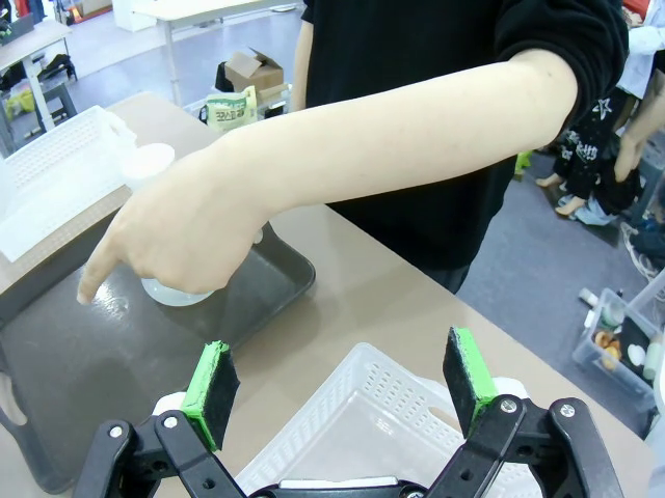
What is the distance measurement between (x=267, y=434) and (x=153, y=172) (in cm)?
25.5

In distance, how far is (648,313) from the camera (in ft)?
4.142

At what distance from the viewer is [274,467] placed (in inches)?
11.12

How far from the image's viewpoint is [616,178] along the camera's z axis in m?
1.506

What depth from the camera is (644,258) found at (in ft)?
5.037

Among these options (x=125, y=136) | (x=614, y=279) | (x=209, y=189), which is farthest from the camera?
(x=614, y=279)

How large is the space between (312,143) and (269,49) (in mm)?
3664

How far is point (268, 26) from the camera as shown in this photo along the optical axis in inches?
150.40

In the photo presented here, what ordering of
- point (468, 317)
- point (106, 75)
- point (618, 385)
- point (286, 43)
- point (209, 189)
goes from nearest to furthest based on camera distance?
1. point (209, 189)
2. point (468, 317)
3. point (618, 385)
4. point (106, 75)
5. point (286, 43)

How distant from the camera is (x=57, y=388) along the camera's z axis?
1.059 ft

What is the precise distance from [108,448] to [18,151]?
70.4cm

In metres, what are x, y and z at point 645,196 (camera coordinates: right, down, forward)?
(1.715, -0.346, 1.535)

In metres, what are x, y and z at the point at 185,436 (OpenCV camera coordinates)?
(-0.037, 0.044, 0.082)

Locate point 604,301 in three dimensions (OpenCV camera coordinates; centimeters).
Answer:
(110.2, 17.0, 124.9)

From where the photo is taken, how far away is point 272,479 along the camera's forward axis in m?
0.292

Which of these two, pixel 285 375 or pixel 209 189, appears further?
pixel 285 375

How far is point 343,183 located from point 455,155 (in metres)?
0.081

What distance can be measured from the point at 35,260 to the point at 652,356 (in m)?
1.789

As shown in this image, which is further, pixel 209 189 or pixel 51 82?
pixel 51 82

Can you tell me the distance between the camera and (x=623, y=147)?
140.5cm

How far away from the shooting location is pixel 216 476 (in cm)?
7.0

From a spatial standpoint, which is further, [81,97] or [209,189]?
[81,97]

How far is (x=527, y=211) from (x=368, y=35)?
1712 mm
